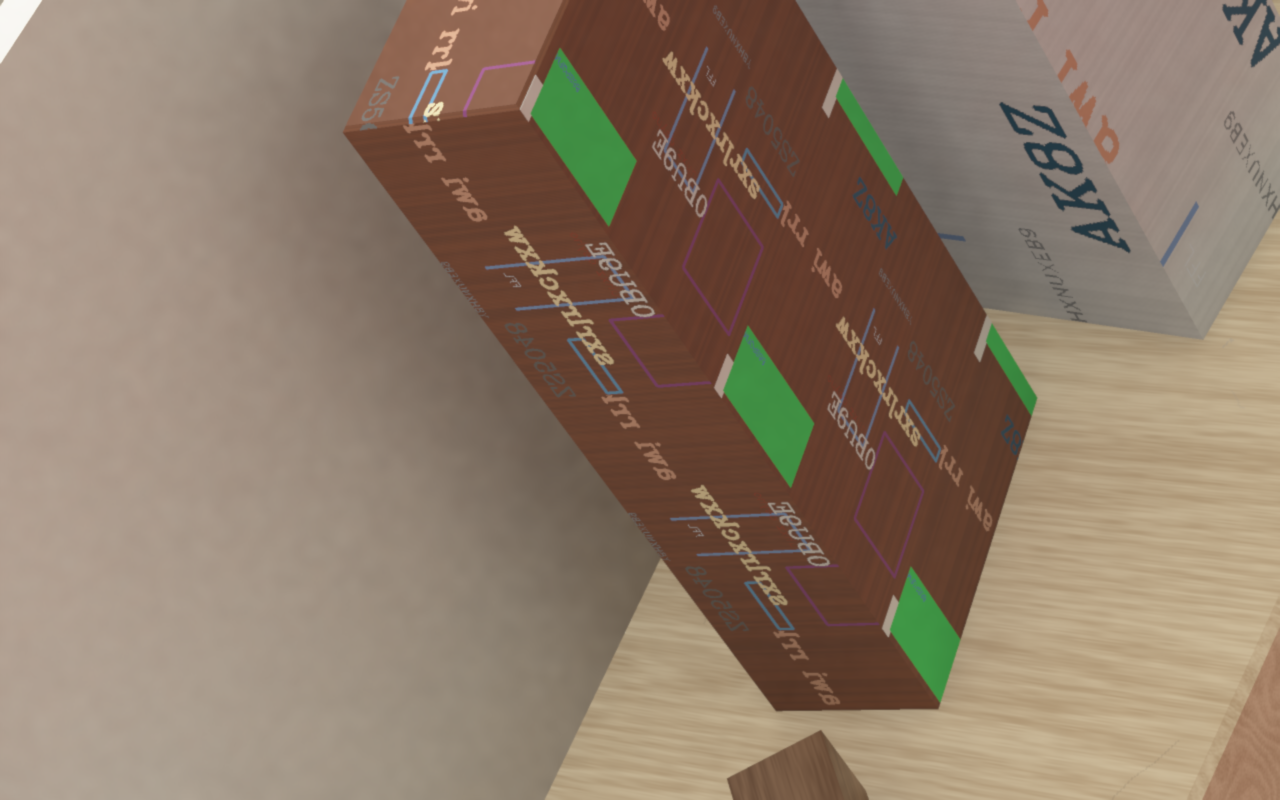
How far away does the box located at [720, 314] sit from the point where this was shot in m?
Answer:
About 0.670 m.
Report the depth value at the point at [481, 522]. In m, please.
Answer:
About 0.753 m.
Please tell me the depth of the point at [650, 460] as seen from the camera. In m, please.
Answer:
About 0.693 m.
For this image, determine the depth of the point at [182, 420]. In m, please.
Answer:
About 0.679 m.
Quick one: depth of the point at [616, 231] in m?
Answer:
About 0.642 m.
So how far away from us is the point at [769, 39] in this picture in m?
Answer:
About 0.692 m.
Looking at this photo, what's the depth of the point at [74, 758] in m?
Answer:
About 0.657 m.
